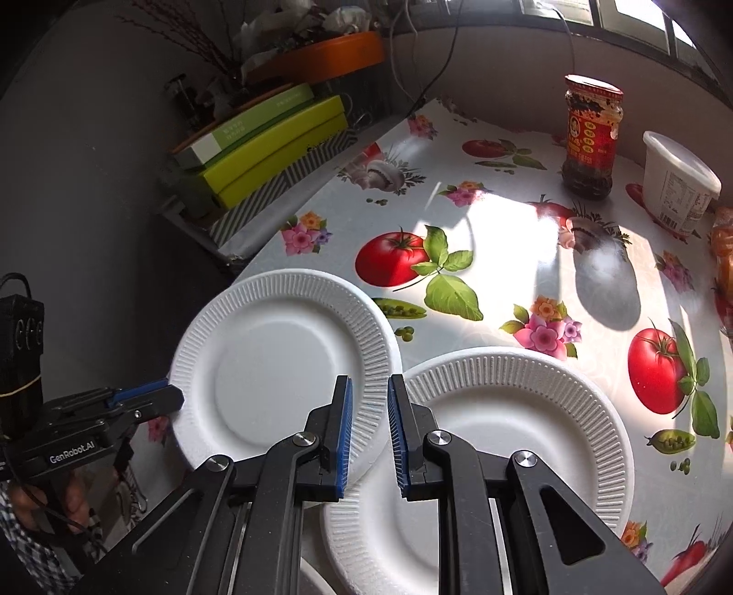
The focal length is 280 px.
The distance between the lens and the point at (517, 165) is 28.8 centimetres.
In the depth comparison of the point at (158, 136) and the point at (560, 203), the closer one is the point at (560, 203).
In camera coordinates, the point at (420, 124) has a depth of 35.3 centimetres.
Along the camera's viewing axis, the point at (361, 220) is 29.3 centimetres out.
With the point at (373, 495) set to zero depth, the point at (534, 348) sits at 2.7 centimetres.
